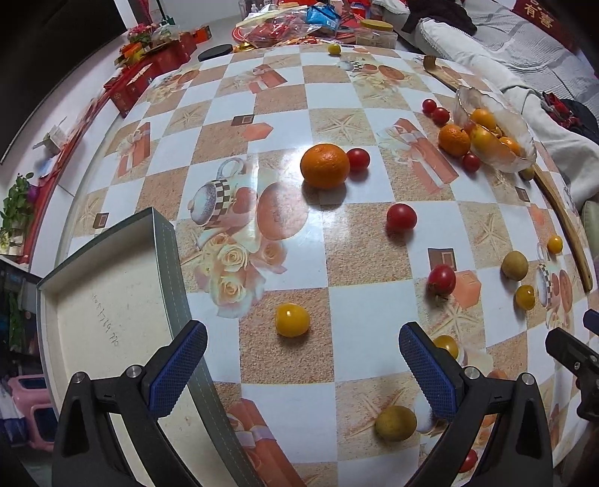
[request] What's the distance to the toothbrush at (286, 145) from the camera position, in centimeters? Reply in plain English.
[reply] I don't see the toothbrush anywhere in the frame.
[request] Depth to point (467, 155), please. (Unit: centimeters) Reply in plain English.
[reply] About 17.7 centimeters.
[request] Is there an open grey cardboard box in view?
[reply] yes
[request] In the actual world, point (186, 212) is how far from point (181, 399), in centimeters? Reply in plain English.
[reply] About 15.7 centimeters.
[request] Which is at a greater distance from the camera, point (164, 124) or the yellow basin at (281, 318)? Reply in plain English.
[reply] I can't tell, because I don't see any yellow basin.
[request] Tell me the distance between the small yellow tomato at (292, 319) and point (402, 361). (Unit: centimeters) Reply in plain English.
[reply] approx 8.2 centimeters
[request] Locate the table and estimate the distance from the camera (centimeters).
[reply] (367, 339), 14.4 centimeters
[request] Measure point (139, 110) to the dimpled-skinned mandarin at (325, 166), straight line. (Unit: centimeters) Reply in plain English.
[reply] That's roughly 36.3 centimeters.
